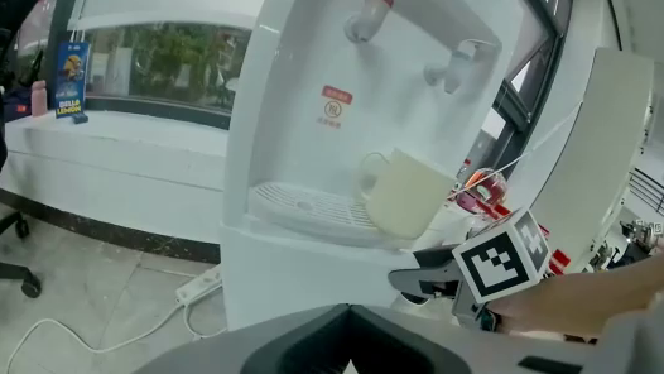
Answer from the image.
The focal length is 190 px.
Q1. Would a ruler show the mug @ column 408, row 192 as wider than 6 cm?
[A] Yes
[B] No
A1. A

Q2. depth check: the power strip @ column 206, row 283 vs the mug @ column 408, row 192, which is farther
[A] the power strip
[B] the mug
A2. A

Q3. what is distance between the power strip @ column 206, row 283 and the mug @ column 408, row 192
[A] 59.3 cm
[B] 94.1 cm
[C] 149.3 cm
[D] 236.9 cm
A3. A

